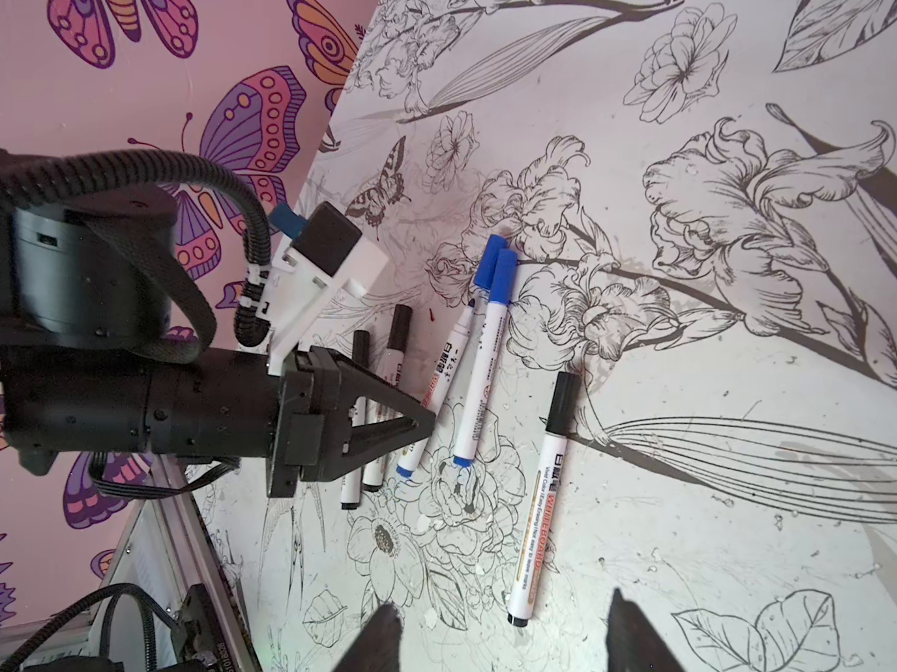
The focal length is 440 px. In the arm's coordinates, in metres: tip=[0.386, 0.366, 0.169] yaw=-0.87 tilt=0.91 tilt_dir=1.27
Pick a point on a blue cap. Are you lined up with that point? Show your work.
Blue cap: at (498, 240)
Going straight down, the gripper lands at: (673, 556)
Gap right in the image ≈ -0.091 m
Gap up in the image ≈ 0.185 m
Image right, in the arm's axes = (cos(yaw), sin(yaw)) = (cos(-0.87), sin(-0.87)) = (0.645, -0.764)
Image up, in the arm's axes = (-sin(yaw), cos(yaw)) = (0.764, 0.645)
Move = gap right × image right + gap up × image up = -0.091 × (0.645, -0.764) + 0.185 × (0.764, 0.645) = (0.083, 0.189) m
Goal = tip + move = (0.386, 0.366) + (0.083, 0.189) = (0.469, 0.555) m
Length of the move = √(0.083² + 0.189²) = 0.206 m
Lined up (within 0.02 m)? 0.206 ≥ 0.02, so no
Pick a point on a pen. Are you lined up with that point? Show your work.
Pen: at (524, 588)
Going straight down, the gripper lands at: (673, 556)
Gap right in the image ≈ -0.079 m
Gap up in the image ≈ -0.019 m
Image right, in the arm's axes = (cos(yaw), sin(yaw)) = (cos(-0.87), sin(-0.87)) = (0.645, -0.764)
Image up, in the arm's axes = (-sin(yaw), cos(yaw)) = (0.764, 0.645)
Move = gap right × image right + gap up × image up = -0.079 × (0.645, -0.764) + (-0.019) × (0.764, 0.645) = (-0.065, 0.048) m
Goal = tip + move = (0.386, 0.366) + (-0.065, 0.048) = (0.321, 0.414) m
Length of the move = √((-0.065)² + 0.048²) = 0.081 m
Lined up (within 0.02 m)? 0.081 ≥ 0.02, so no
